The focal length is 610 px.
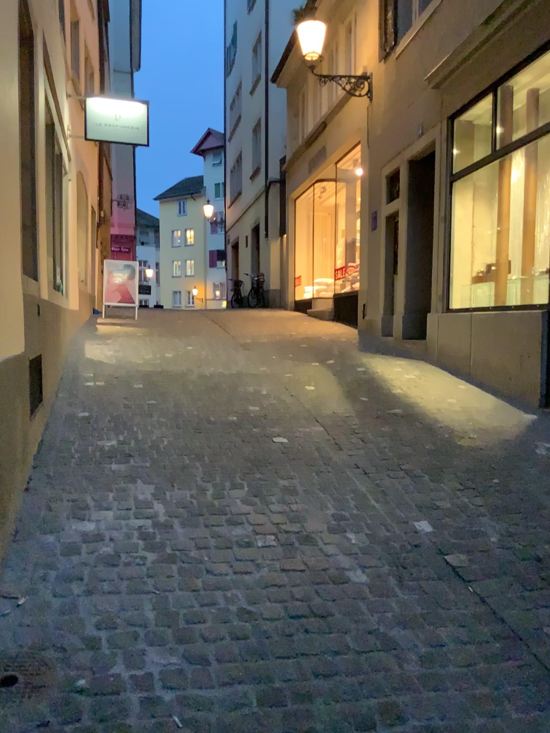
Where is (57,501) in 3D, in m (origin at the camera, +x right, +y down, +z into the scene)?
(-1.08, 0.71, 3.02)

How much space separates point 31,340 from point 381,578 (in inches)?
92.1

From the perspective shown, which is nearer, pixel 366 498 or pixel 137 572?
pixel 137 572

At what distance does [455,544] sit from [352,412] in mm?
2173

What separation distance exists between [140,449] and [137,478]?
481 mm

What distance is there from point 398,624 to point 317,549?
58cm

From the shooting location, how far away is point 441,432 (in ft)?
14.7

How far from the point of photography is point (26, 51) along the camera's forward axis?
2791mm

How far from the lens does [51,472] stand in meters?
3.37

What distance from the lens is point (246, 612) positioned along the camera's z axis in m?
2.19

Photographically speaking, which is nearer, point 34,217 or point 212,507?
point 212,507

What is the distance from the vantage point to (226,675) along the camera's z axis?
186cm

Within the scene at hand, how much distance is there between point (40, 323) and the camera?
3.61 meters

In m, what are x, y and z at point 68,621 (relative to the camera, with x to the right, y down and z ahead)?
(-0.70, 0.90, 2.07)

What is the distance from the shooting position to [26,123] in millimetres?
2936

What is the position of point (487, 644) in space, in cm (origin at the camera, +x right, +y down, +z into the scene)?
(75, 100, 212)

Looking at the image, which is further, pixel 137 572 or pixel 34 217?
pixel 34 217

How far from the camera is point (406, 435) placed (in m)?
4.41

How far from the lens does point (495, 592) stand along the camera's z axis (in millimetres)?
2447

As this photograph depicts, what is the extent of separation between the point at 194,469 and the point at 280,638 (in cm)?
160

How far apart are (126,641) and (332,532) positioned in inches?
46.2

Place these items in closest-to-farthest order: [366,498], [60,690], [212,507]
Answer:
[60,690]
[212,507]
[366,498]

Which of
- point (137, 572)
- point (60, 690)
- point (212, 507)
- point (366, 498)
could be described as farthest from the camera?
point (366, 498)
